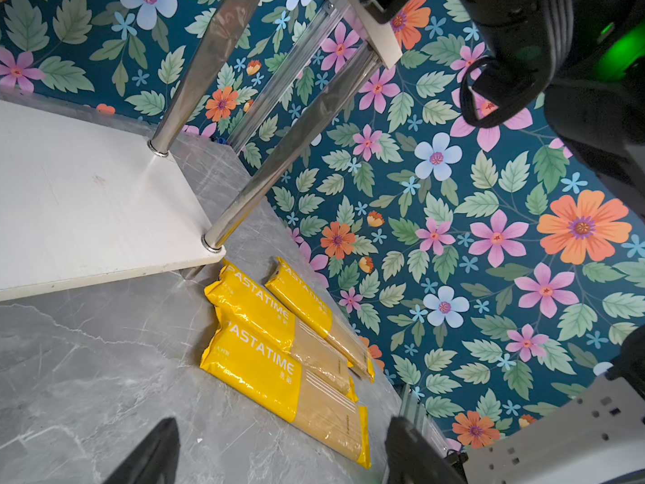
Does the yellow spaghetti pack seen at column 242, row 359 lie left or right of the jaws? With the gripper as reference, the yellow spaghetti pack seen at column 242, row 359 sits to the left.
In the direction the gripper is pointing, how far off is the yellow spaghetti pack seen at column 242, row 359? Along where the gripper points, the separation between its tips and the yellow spaghetti pack seen at column 242, row 359 is 23.4cm.
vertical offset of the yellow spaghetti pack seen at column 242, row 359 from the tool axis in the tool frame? The gripper's vertical error to the yellow spaghetti pack seen at column 242, row 359, expressed in its own frame, is 19.0cm down.
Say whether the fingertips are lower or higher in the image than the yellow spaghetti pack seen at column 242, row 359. In the image, the fingertips appear lower than the yellow spaghetti pack seen at column 242, row 359.
